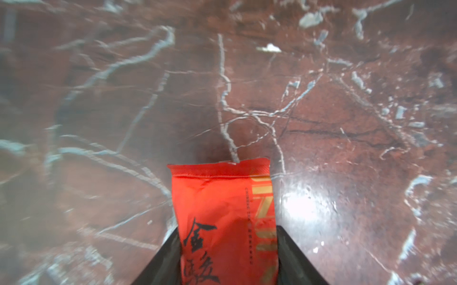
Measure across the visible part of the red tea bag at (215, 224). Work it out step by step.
Physical size ≈ 5.0 cm
Endpoints: (178, 228), (275, 220)
Size in the image = √((275 − 178)² + (228 − 220)²) = 97 px
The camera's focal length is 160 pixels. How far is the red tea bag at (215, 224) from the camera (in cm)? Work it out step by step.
Distance from the camera = focal length × physical size ÷ size in the image = 160 × 5.0 ÷ 97 = 8.2 cm
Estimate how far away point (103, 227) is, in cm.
12.9
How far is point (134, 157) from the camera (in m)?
0.118
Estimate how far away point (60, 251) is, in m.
0.137
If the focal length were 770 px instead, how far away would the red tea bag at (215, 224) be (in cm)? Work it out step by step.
Distance from the camera = focal length × physical size ÷ size in the image = 770 × 5.0 ÷ 97 = 39.7 cm
